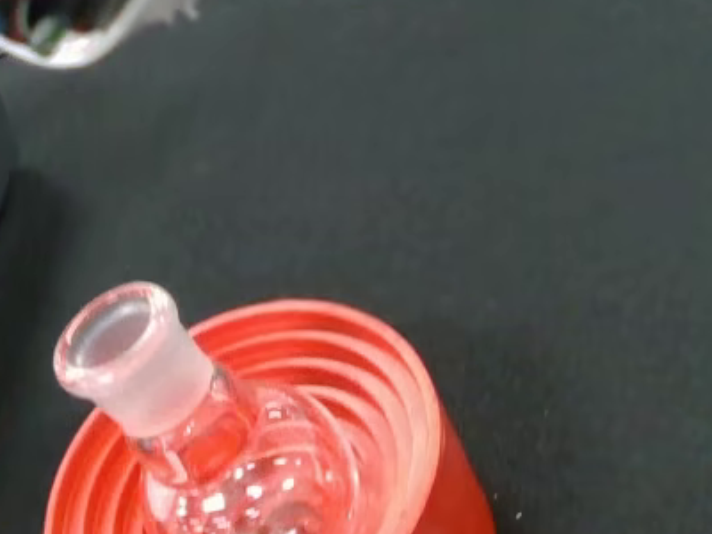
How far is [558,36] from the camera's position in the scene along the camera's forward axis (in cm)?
38.4

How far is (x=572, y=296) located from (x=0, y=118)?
0.24m

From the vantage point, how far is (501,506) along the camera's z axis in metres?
0.27

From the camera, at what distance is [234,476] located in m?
0.23

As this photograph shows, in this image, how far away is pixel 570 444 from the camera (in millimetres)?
272

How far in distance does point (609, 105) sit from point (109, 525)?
0.669ft

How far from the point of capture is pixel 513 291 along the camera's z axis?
31.2 centimetres

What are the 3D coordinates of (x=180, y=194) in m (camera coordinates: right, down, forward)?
(-0.064, -0.026, 0.396)

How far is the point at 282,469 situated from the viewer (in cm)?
23.9

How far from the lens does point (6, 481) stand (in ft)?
1.08

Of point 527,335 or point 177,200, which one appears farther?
point 177,200

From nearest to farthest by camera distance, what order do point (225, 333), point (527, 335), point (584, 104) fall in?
point (225, 333), point (527, 335), point (584, 104)

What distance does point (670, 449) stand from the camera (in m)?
0.26

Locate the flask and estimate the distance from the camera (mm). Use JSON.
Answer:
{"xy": [209, 453], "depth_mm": 230}

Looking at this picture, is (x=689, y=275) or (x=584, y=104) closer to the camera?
(x=689, y=275)

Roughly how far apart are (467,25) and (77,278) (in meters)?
0.17

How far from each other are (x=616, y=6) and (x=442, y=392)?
16.9cm

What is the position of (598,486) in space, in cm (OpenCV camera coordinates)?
(5.8, 5.3, 26.2)
